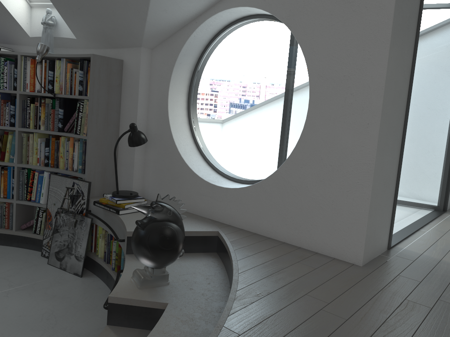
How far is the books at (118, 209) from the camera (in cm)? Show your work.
Endpoints: (94, 205), (138, 210)
True size ~ 39.4 cm
Size in the image = sqrt((138 - 94)**2 + (210 - 205)**2) = 44 px
Focal length ~ 390 px
Distance = focal length * true size / size in the image = 390 * 39.4 / 44 = 349.2 cm
